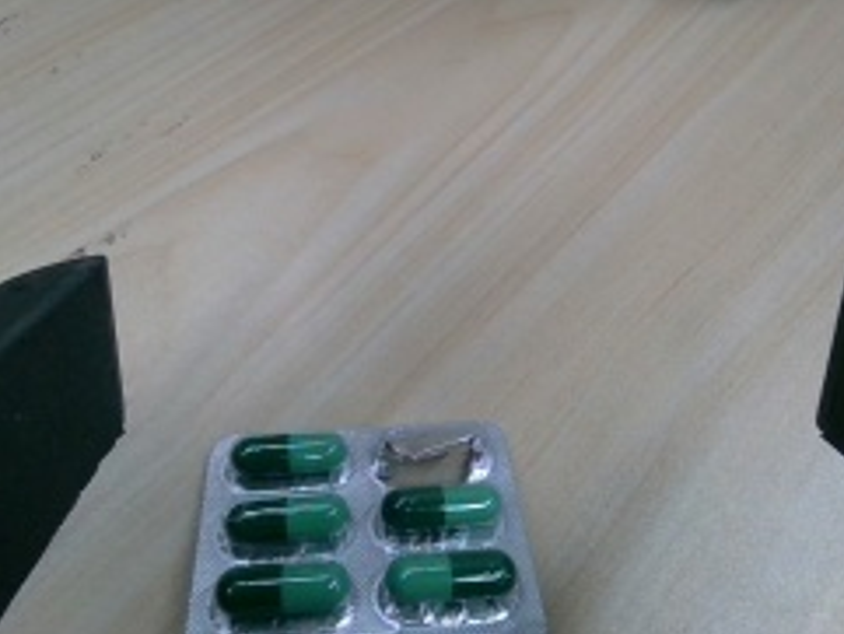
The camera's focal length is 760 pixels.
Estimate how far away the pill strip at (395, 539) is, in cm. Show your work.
Actual span ≈ 5.8 cm
Opposite edges: (197, 539), (523, 539)
Span in pixels = 523 - 197 = 326 px
Distance = focal length * actual span / span in pixels = 760 * 5.8 / 326 = 13.5 cm
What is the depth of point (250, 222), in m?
0.177
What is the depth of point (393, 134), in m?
0.194
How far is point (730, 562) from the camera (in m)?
0.141
